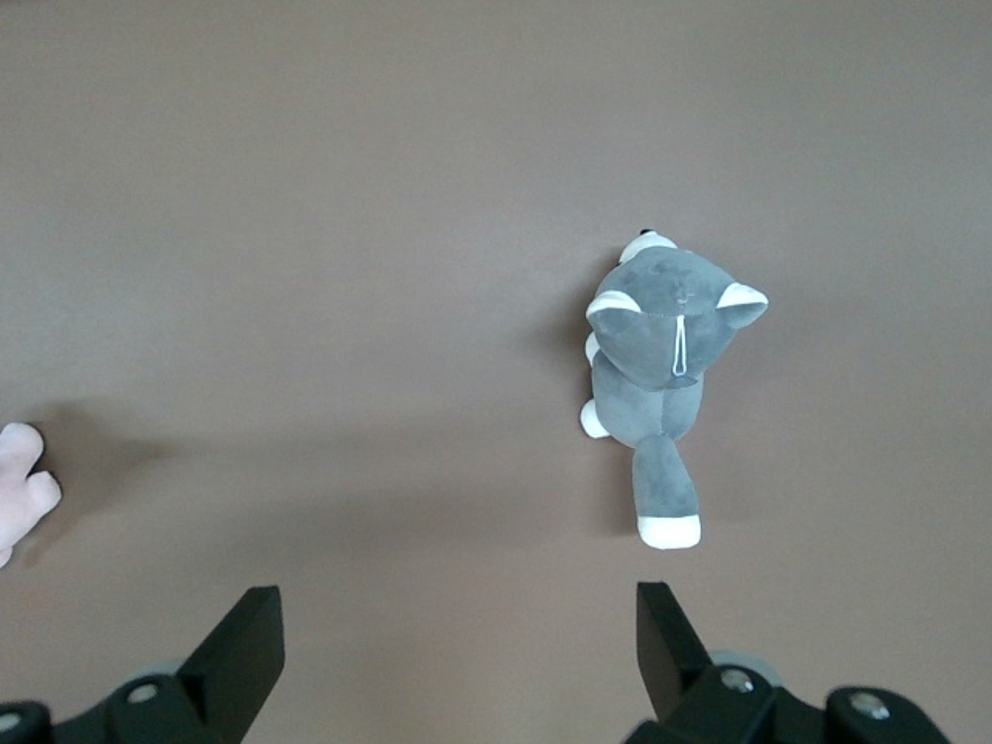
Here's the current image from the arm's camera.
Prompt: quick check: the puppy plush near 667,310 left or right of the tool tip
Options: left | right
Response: right

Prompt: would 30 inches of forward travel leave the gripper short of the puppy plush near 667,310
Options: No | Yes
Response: No

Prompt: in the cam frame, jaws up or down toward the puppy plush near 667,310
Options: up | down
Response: up

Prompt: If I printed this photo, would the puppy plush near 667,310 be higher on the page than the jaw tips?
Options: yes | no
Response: yes

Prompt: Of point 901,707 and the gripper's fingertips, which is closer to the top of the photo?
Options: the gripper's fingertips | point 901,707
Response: the gripper's fingertips

